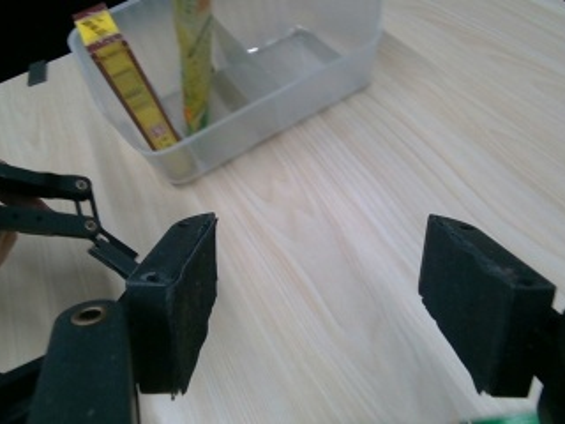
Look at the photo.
Now find how far the spot at (521, 16) is from the pouch at (193, 60). In centimeters, please.
33.6 cm
delta depth the spot at (214, 32) vs the spot at (396, 313) in centimeters?
14.3 cm
What is the distance between the camera and the pouch at (193, 60) in centimeters?
26.3 cm
